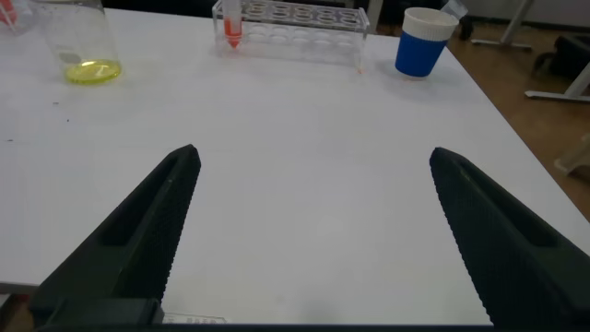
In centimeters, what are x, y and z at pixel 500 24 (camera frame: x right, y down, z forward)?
(218.7, -152.3, 311.8)

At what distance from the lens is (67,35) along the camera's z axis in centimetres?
36.4

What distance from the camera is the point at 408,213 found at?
285 mm

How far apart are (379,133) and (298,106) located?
0.11 m

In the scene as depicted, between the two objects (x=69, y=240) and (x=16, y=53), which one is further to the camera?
(x=16, y=53)

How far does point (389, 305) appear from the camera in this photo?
22.1 cm

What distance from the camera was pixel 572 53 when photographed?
213.1 centimetres

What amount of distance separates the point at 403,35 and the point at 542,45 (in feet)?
10.71

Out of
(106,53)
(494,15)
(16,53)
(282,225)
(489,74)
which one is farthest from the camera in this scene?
(494,15)

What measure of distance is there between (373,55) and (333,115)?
0.23 metres

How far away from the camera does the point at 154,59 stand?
0.47m

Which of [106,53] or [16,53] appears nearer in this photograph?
[106,53]

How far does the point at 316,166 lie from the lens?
0.32 metres

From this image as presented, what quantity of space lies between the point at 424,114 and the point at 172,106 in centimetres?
33.6

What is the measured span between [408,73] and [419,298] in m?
0.37

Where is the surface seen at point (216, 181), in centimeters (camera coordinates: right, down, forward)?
(-7.5, 1.2, 29.5)

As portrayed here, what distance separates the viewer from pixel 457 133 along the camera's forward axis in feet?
1.27

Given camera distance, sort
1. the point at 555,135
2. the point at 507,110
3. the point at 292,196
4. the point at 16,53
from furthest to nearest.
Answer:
the point at 507,110 > the point at 555,135 > the point at 16,53 > the point at 292,196

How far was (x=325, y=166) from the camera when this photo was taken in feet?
1.06

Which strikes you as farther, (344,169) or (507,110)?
(507,110)

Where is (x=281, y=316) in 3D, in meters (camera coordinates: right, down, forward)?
(-0.008, 0.104, 0.210)

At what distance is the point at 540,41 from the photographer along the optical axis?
2.82m

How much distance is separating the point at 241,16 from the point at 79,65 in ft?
0.78
